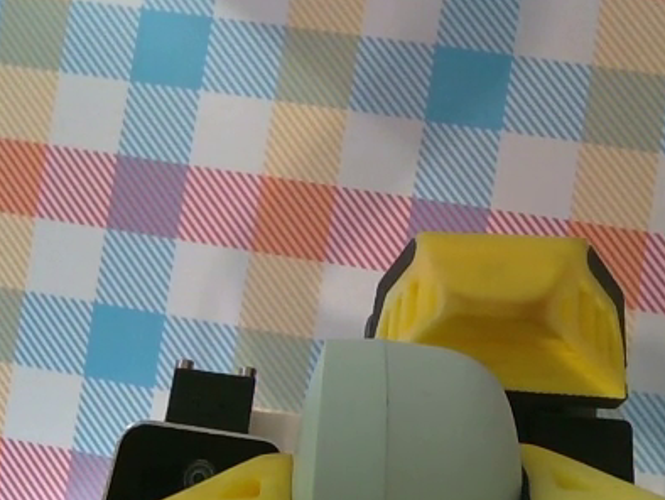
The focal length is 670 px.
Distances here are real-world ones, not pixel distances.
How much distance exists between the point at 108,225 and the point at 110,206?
0.022 m

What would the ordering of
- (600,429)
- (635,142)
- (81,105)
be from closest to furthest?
(600,429)
(635,142)
(81,105)

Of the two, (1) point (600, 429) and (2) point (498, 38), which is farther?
(2) point (498, 38)

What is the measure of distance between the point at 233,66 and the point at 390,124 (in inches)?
7.73

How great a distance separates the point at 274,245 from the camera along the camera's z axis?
2.518 feet

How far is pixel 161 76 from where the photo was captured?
795 millimetres

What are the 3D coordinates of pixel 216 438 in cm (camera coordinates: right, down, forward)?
(-2.8, 4.7, 16.9)

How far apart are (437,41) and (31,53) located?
0.488 m

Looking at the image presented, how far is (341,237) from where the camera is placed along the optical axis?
75.5cm

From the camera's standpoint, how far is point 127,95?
801mm

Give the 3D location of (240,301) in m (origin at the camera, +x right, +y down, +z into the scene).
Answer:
(-0.104, 0.059, 0.773)

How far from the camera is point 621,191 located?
707mm

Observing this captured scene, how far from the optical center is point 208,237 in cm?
78.1

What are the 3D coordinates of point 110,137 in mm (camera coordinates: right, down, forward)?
(-261, -133, 804)

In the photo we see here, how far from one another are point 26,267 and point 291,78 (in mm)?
388

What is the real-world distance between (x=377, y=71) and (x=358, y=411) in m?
0.713

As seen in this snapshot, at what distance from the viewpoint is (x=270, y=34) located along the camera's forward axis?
77.3 centimetres

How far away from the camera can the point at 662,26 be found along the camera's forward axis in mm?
703

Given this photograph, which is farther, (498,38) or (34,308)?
(34,308)

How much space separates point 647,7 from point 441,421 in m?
0.772

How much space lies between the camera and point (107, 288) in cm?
80.2

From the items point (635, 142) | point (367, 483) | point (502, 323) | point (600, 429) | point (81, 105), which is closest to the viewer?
point (367, 483)

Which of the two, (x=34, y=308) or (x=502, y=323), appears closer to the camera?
(x=502, y=323)
